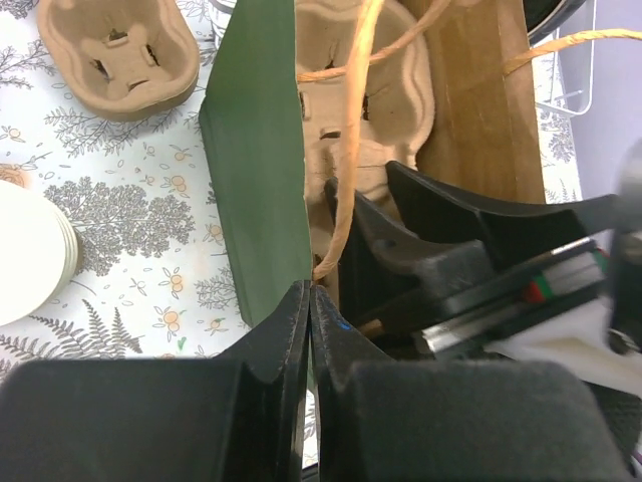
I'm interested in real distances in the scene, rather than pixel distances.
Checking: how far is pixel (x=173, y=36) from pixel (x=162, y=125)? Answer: ~86 millimetres.
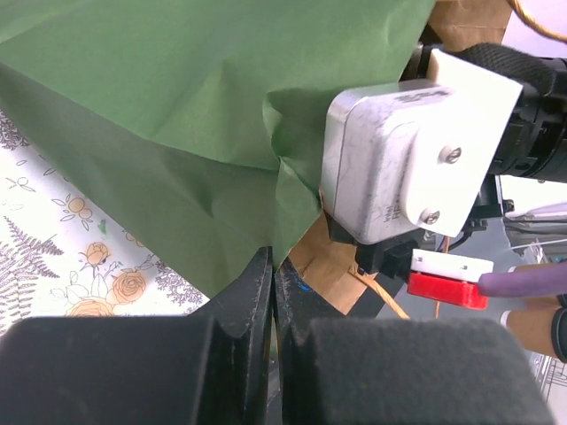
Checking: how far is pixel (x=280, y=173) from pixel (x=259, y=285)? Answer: ~38 millimetres.
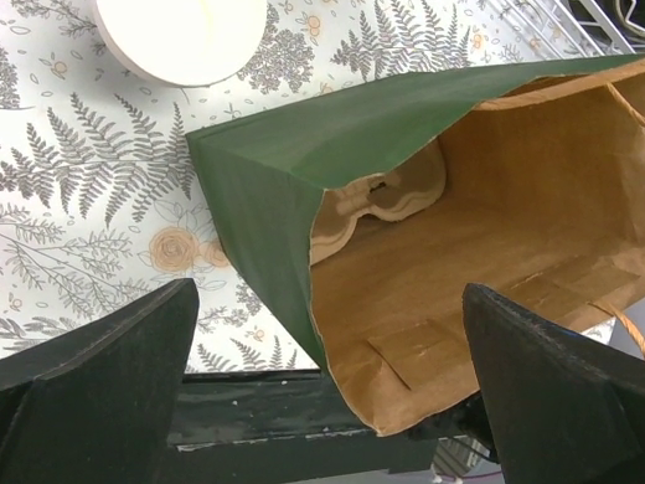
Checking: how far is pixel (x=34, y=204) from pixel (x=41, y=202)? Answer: ~5 millimetres.
